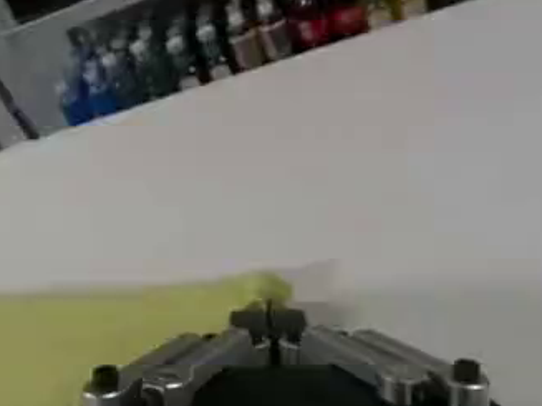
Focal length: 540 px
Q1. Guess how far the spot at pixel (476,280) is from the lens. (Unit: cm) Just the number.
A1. 23.6

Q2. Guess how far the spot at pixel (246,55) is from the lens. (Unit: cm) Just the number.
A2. 115.7

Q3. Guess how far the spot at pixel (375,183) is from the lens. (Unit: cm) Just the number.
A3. 30.4

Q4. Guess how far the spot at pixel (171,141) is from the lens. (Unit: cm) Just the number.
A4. 42.4

